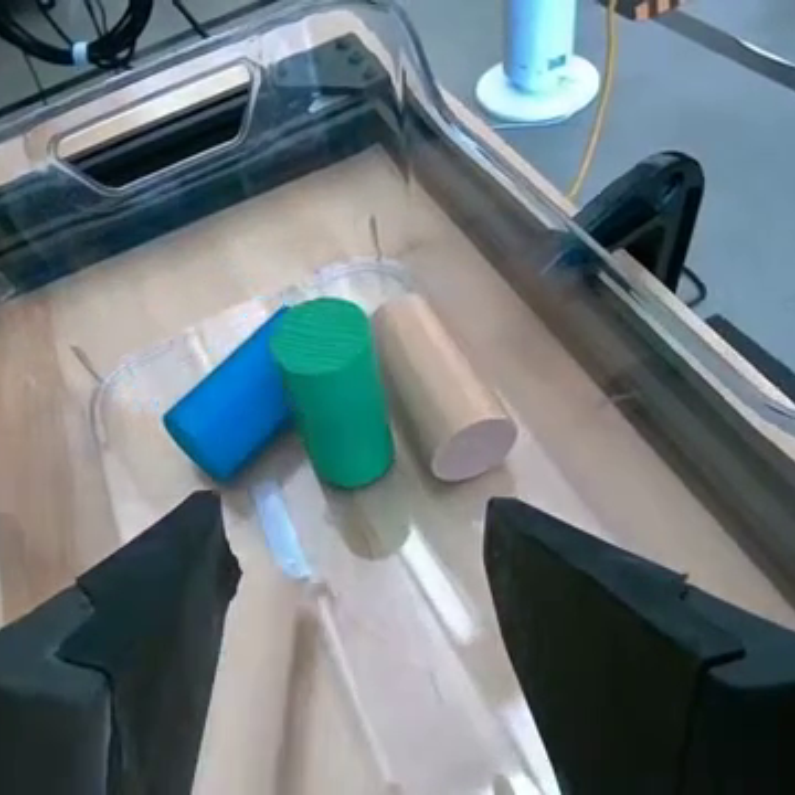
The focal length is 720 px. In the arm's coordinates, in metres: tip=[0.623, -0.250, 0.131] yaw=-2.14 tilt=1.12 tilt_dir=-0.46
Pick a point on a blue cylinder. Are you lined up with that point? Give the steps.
Blue cylinder: pixel (232, 409)
Going straight down, the gripper lands at: (432, 753)
Gap right in the picture ≈ -0.051 m
Gap up in the picture ≈ 0.102 m
Picture right, in the arm's axes = (cos(yaw), sin(yaw)) = (cos(-2.14), sin(-2.14)) = (-0.539, -0.842)
Picture up, in the arm's axes = (-sin(yaw), cos(yaw)) = (0.842, -0.539)
Move = gap right × picture right + gap up × picture up = -0.051 × (-0.539, -0.842) + 0.102 × (0.842, -0.539) = (0.113, -0.012) m
Target = tip + move = (0.623, -0.250) + (0.113, -0.012) = (0.736, -0.262) m
Distance to move = √(0.113² + (-0.012)²) = 0.114 m
Lined up (within 0.02 m)? 0.114 ≥ 0.02, so no
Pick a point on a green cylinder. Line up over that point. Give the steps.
Green cylinder: pixel (338, 394)
Going straight down, the gripper lands at: (432, 753)
Gap right in the picture ≈ -0.011 m
Gap up in the picture ≈ 0.080 m
Picture right, in the arm's axes = (cos(yaw), sin(yaw)) = (cos(-2.14), sin(-2.14)) = (-0.539, -0.842)
Picture up, in the arm's axes = (-sin(yaw), cos(yaw)) = (0.842, -0.539)
Move = gap right × picture right + gap up × picture up = -0.011 × (-0.539, -0.842) + 0.080 × (0.842, -0.539) = (0.073, -0.034) m
Target = tip + move = (0.623, -0.250) + (0.073, -0.034) = (0.696, -0.284) m
Distance to move = √(0.073² + (-0.034)²) = 0.081 m
Lined up already (within 0.02 m)? 0.081 ≥ 0.02, so no
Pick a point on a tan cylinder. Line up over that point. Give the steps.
Tan cylinder: pixel (438, 398)
Going straight down, the gripper lands at: (432, 753)
Gap right in the picture ≈ 0.016 m
Gap up in the picture ≈ 0.091 m
Picture right, in the arm's axes = (cos(yaw), sin(yaw)) = (cos(-2.14), sin(-2.14)) = (-0.539, -0.842)
Picture up, in the arm's axes = (-sin(yaw), cos(yaw)) = (0.842, -0.539)
Move = gap right × picture right + gap up × picture up = 0.016 × (-0.539, -0.842) + 0.091 × (0.842, -0.539) = (0.068, -0.063) m
Target = tip + move = (0.623, -0.250) + (0.068, -0.063) = (0.691, -0.313) m
Distance to move = √(0.068² + (-0.063)²) = 0.093 m
Lined up already (within 0.02 m)? 0.093 ≥ 0.02, so no
